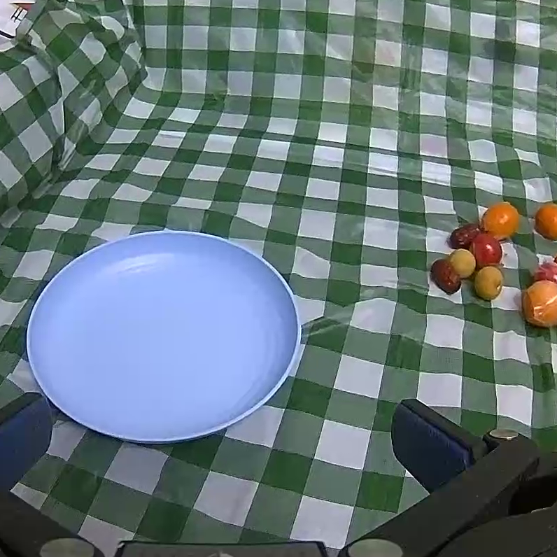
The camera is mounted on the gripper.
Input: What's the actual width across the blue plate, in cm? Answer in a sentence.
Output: That'd be about 19.5 cm.
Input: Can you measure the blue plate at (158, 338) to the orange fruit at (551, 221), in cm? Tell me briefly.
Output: Close to 39.2 cm.
